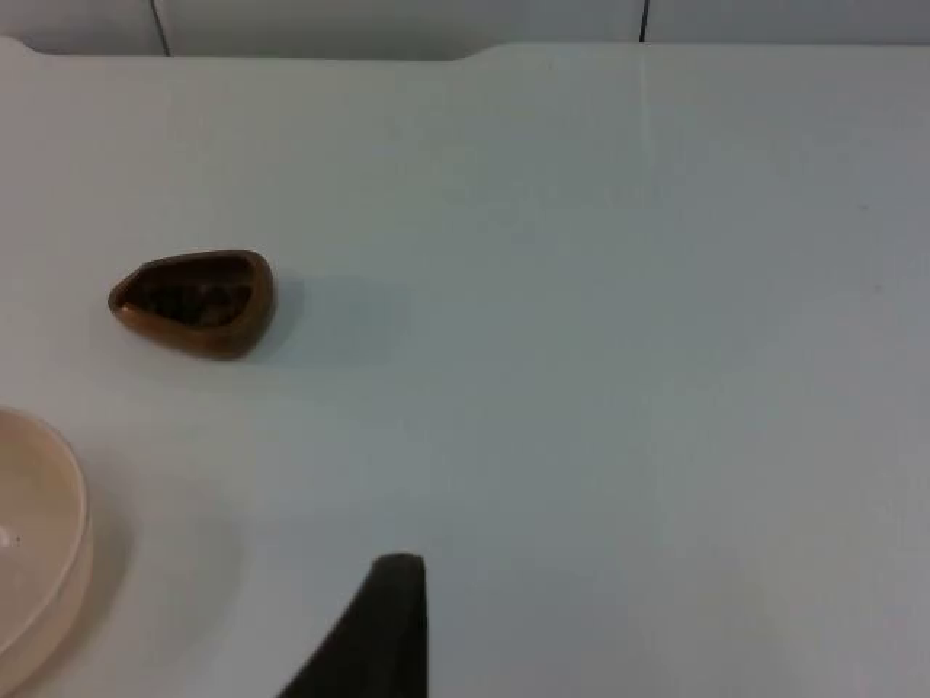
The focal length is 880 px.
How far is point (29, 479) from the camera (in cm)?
42.0
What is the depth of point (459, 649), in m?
0.400
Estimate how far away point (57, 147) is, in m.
0.655
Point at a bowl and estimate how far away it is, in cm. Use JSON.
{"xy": [47, 548], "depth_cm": 43.9}
